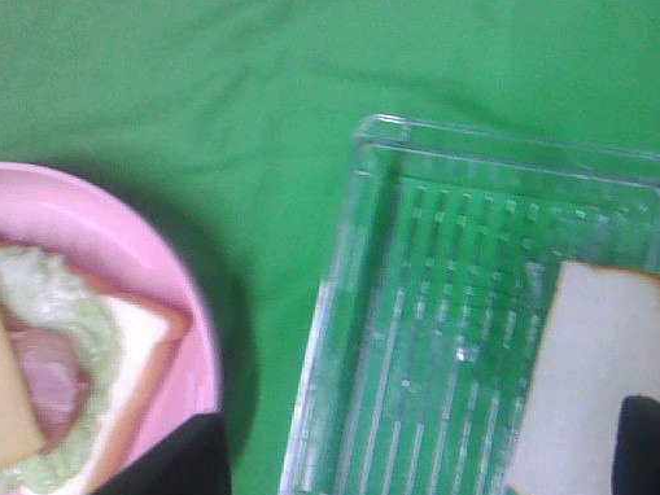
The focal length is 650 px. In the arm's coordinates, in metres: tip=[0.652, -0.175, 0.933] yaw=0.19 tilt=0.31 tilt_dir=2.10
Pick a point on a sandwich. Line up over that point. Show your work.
Sandwich: at (83, 346)
Going straight down, the gripper lands at: (444, 320)
Offset right in the picture ≈ -0.163 m
Offset up in the picture ≈ -0.010 m
Picture right, in the arm's axes = (cos(yaw), sin(yaw)) = (cos(0.19), sin(0.19)) = (0.982, 0.189)
Picture up, in the arm's axes = (-sin(yaw), cos(yaw)) = (-0.189, 0.982)
Move = offset right * picture right + offset up * picture up = -0.163 * (0.982, 0.189) + (-0.010) * (-0.189, 0.982) = (-0.158, -0.041) m
Target = tip + move = (0.652, -0.175) + (-0.158, -0.041) = (0.494, -0.216) m
Distance to move = sqrt((-0.158)^2 + (-0.041)^2) = 0.163 m
Lined up before moving (within 0.02 m)? 0.163 >= 0.02, so no
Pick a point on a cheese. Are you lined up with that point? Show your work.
Cheese: at (20, 439)
Going straight down, the gripper lands at: (444, 320)
Offset right in the picture ≈ -0.190 m
Offset up in the picture ≈ -0.053 m
Picture right, in the arm's axes = (cos(yaw), sin(yaw)) = (cos(0.19), sin(0.19)) = (0.982, 0.189)
Picture up, in the arm's axes = (-sin(yaw), cos(yaw)) = (-0.189, 0.982)
Move = offset right * picture right + offset up * picture up = -0.190 * (0.982, 0.189) + (-0.053) * (-0.189, 0.982) = (-0.177, -0.088) m
Target = tip + move = (0.652, -0.175) + (-0.177, -0.088) = (0.475, -0.263) m
Distance to move = sqrt((-0.177)^2 + (-0.088)^2) = 0.198 m
Lined up (within 0.02 m)? 0.198 >= 0.02, so no
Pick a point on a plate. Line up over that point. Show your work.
Plate: at (49, 209)
Going straight down, the gripper lands at: (444, 320)
Offset right in the picture ≈ -0.192 m
Offset up in the picture ≈ 0.052 m
Picture right, in the arm's axes = (cos(yaw), sin(yaw)) = (cos(0.19), sin(0.19)) = (0.982, 0.189)
Picture up, in the arm's axes = (-sin(yaw), cos(yaw)) = (-0.189, 0.982)
Move = offset right * picture right + offset up * picture up = -0.192 * (0.982, 0.189) + 0.052 * (-0.189, 0.982) = (-0.198, 0.015) m
Target = tip + move = (0.652, -0.175) + (-0.198, 0.015) = (0.454, -0.160) m
Distance to move = sqrt((-0.198)^2 + 0.015^2) = 0.199 m
Lined up before moving (within 0.02 m)? 0.199 >= 0.02, so no
